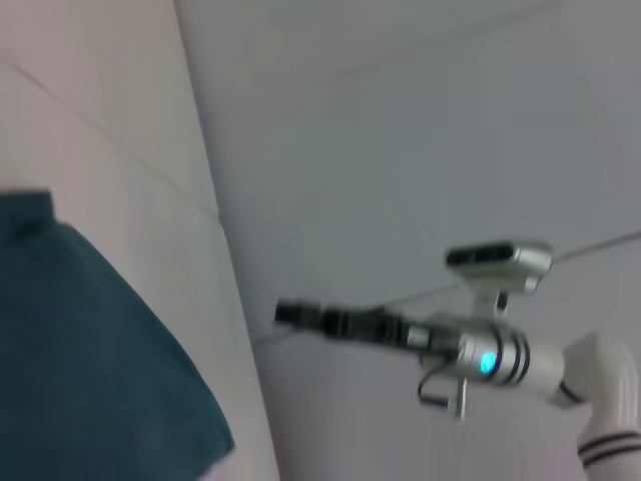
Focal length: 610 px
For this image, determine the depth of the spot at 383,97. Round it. 96 centimetres.
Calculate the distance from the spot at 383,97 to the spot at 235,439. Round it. 56 centimetres.
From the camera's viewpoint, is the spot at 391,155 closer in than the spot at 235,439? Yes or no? No.
